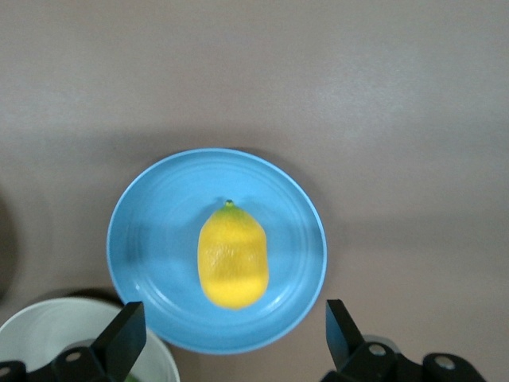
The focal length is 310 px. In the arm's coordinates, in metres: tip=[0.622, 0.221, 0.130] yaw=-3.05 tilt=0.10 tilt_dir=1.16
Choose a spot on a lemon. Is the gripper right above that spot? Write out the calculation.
Lemon: pixel (232, 243)
Spot straight below the gripper: (246, 251)
Error right in the image ≈ -0.010 m
Error up in the image ≈ 0.006 m
Image right, in the arm's axes = (cos(yaw), sin(yaw)) = (cos(-3.05), sin(-3.05)) = (-0.996, -0.091)
Image up, in the arm's axes = (-sin(yaw), cos(yaw)) = (0.091, -0.996)
Move = error right · image right + error up · image up = -0.010 · (-0.996, -0.091) + 0.006 · (0.091, -0.996) = (0.011, -0.005) m
Goal = tip + move = (0.622, 0.221) + (0.011, -0.005) = (0.633, 0.216) m
Length of the move = √(0.011² + (-0.005)²) = 0.012 m
Lined up (within 0.02 m)? 0.012 < 0.02, so yes
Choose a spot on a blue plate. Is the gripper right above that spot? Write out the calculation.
Blue plate: pixel (161, 212)
Spot straight below the gripper: (246, 251)
Error right in the image ≈ -0.081 m
Error up in the image ≈ 0.016 m
Image right, in the arm's axes = (cos(yaw), sin(yaw)) = (cos(-3.05), sin(-3.05)) = (-0.996, -0.091)
Image up, in the arm's axes = (-sin(yaw), cos(yaw)) = (0.091, -0.996)
Move = error right · image right + error up · image up = -0.081 · (-0.996, -0.091) + 0.016 · (0.091, -0.996) = (0.082, -0.009) m
Goal = tip + move = (0.622, 0.221) + (0.082, -0.009) = (0.704, 0.212) m
Length of the move = √(0.082² + (-0.009)²) = 0.082 m
Lined up (within 0.02 m)? 0.082 ≥ 0.02, so no
